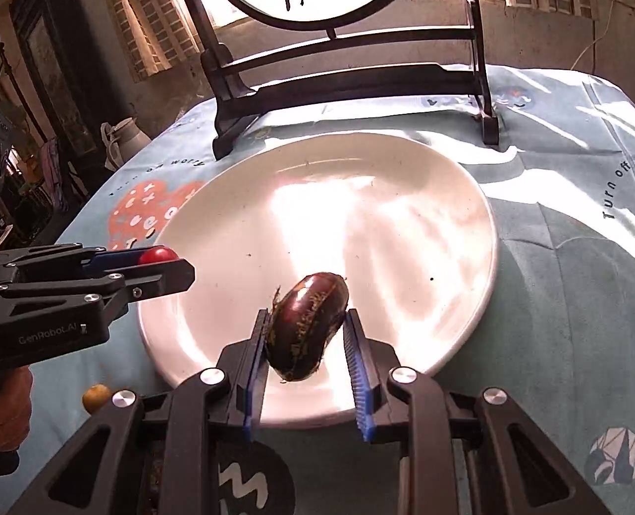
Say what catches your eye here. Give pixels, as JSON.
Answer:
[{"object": "small yellowish fruit", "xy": [95, 397]}]

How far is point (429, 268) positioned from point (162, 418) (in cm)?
16.8

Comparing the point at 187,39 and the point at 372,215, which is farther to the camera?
the point at 187,39

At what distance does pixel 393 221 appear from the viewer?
0.220 metres

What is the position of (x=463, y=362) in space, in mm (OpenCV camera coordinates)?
(79, 57, 144)

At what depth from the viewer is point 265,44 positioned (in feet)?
2.801

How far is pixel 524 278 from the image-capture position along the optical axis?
0.526ft

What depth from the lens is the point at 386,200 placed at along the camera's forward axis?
0.237 m

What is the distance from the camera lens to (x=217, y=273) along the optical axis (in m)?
0.231

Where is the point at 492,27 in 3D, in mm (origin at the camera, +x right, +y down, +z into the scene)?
(525, -666, 593)

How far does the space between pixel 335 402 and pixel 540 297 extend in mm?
134

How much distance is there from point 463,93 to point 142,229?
0.410 meters

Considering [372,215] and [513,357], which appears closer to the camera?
[513,357]

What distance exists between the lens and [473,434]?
61 mm

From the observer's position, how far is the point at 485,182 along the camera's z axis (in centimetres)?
22.8

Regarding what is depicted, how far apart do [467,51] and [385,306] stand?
0.928 meters

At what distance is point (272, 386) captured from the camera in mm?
156

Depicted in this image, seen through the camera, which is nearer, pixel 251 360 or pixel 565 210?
pixel 251 360
